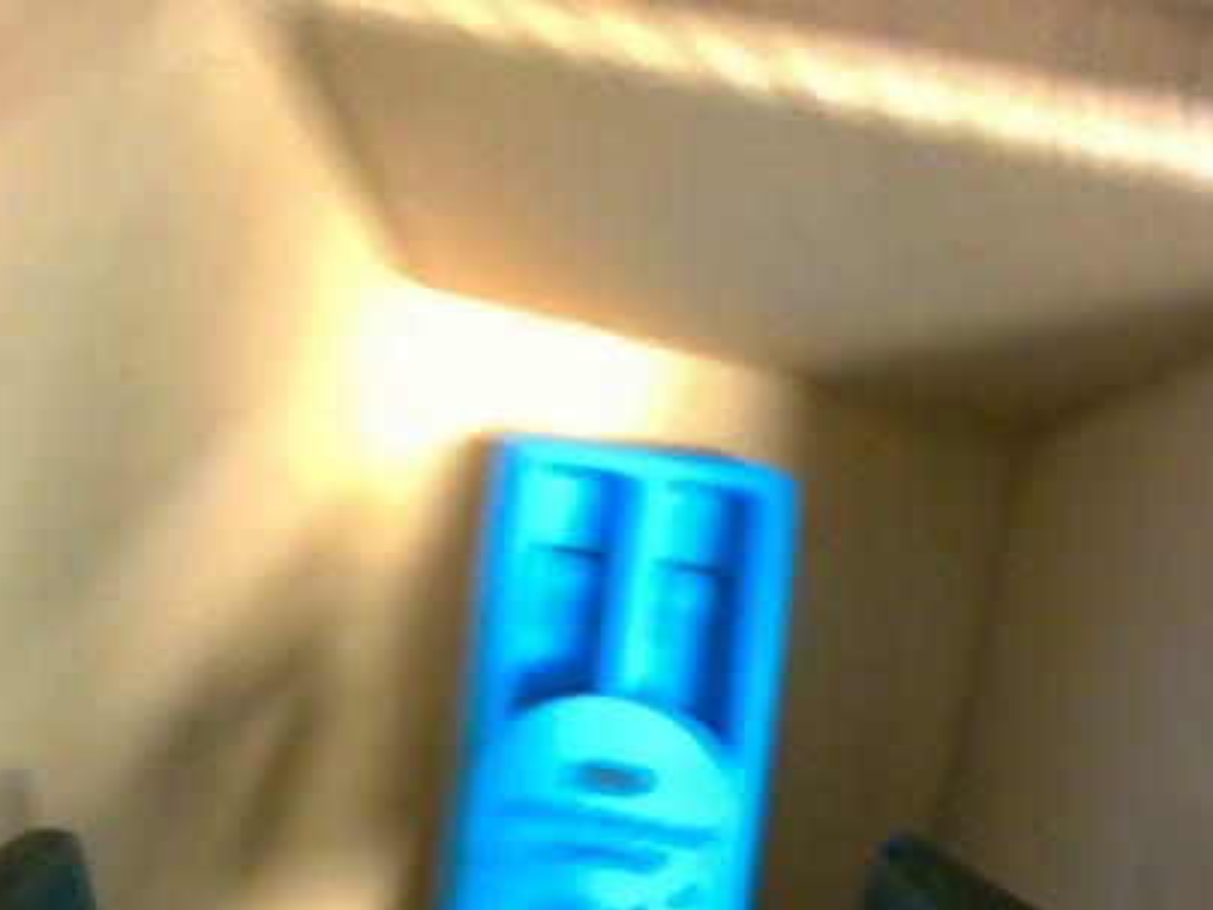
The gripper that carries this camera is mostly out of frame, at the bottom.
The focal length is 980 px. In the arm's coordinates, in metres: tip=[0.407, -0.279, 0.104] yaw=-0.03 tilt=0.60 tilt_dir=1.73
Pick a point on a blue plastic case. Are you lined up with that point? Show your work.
Blue plastic case: at (641, 536)
Going straight down, the gripper lands at: (515, 795)
Offset right in the picture: about 0.023 m
Offset up in the picture: about 0.047 m
Picture right, in the arm's axes = (cos(yaw), sin(yaw)) = (cos(-0.03), sin(-0.03)) = (1.000, -0.030)
Picture up, in the arm's axes = (-sin(yaw), cos(yaw)) = (0.030, 1.000)
Move = offset right * picture right + offset up * picture up = 0.023 * (1.000, -0.030) + 0.047 * (0.030, 1.000) = (0.024, 0.046) m
Goal = tip + move = (0.407, -0.279) + (0.024, 0.046) = (0.431, -0.233) m
Distance to move = sqrt(0.024^2 + 0.046^2) = 0.052 m
Lined up (within 0.02 m)? 0.052 >= 0.02, so no
